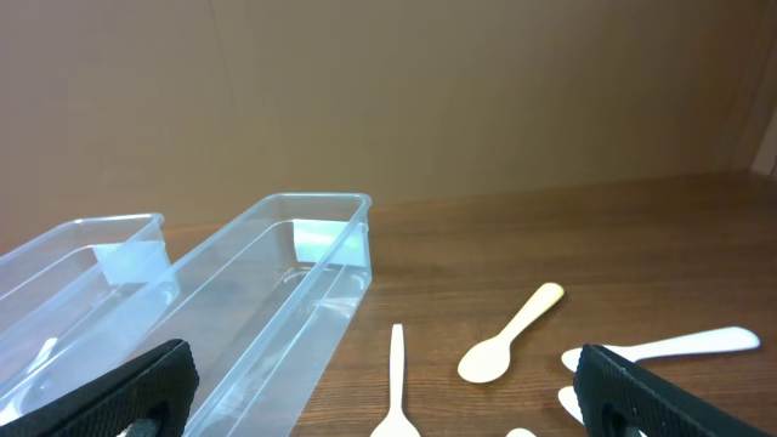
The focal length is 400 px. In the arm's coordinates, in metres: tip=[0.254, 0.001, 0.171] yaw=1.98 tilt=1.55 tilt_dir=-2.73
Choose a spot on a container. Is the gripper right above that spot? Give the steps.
Container: at (257, 298)
Where the gripper would land: below the picture
Error right in the picture ≈ -0.160 m
Error up in the picture ≈ 0.271 m
Picture right, in the arm's axes = (cos(yaw), sin(yaw)) = (cos(1.98), sin(1.98)) = (-0.398, 0.917)
Picture up, in the arm's axes = (-sin(yaw), cos(yaw)) = (-0.917, -0.398)
Move = error right × picture right + error up × picture up = -0.160 × (-0.398, 0.917) + 0.271 × (-0.917, -0.398) = (-0.185, -0.255) m
Target = tip + move = (0.254, 0.001) + (-0.185, -0.255) = (0.069, -0.254) m
Distance to move = √((-0.185)² + (-0.255)²) = 0.315 m
Lined up (within 0.02 m)? 0.315 ≥ 0.02, so no
